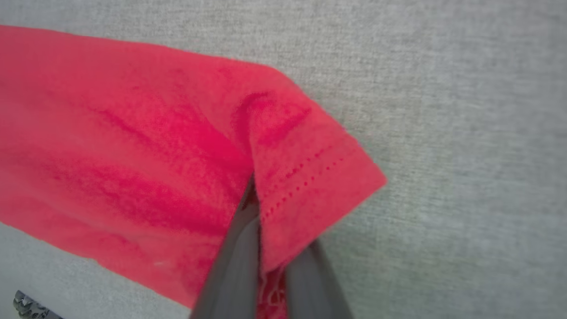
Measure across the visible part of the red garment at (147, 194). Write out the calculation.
True size ≈ 13.4 cm
Edges: (131, 279), (175, 49)
Size in the image = sqrt((175 - 131)^2 + (279 - 49)^2) = 234 px
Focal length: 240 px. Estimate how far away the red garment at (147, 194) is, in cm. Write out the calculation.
Depth = focal length * true size / size in the image = 240 * 13.4 / 234 = 13.7 cm
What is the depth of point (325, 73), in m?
0.105
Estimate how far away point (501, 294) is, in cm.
9.1
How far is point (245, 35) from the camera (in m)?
0.114
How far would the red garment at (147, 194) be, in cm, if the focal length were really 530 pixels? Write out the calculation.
Depth = focal length * true size / size in the image = 530 * 13.4 / 234 = 30.4 cm
